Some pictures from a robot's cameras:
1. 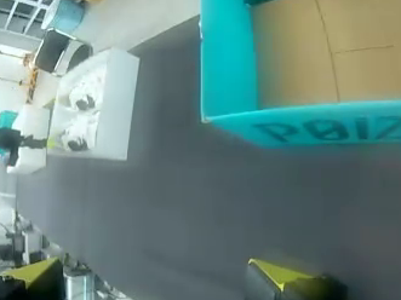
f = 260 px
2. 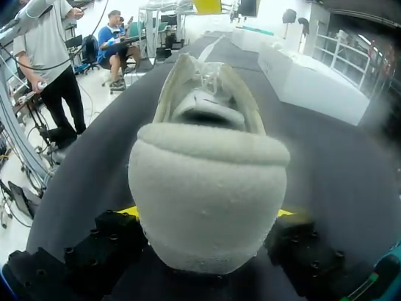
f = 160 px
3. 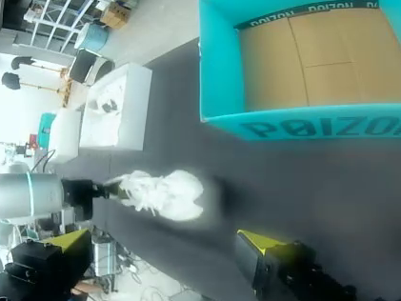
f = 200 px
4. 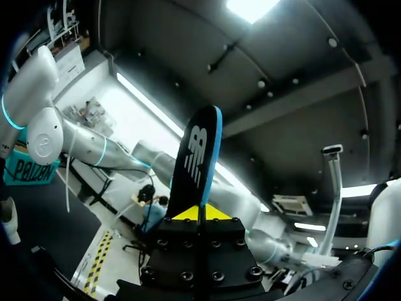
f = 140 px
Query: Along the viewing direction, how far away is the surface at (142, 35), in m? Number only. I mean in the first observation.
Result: 2.08
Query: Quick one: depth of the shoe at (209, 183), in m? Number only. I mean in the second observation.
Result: 0.05
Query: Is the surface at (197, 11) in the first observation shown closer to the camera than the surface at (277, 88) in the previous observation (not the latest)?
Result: No.
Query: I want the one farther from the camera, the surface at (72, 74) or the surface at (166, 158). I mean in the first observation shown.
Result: surface at (72, 74)
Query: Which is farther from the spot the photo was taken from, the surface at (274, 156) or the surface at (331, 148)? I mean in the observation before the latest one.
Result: surface at (274, 156)
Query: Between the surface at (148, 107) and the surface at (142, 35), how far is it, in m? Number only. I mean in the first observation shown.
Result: 1.77
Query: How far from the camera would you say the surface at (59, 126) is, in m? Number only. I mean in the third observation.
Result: 1.02
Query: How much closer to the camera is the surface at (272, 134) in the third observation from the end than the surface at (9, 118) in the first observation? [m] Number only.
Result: 1.27
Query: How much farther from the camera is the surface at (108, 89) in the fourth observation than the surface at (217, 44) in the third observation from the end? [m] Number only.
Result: 1.97
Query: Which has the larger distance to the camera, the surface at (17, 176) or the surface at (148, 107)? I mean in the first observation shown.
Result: surface at (17, 176)
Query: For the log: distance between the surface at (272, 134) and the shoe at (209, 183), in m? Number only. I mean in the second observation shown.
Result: 0.20
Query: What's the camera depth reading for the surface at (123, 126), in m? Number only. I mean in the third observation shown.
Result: 0.59
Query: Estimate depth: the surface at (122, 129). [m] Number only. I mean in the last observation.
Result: 2.82
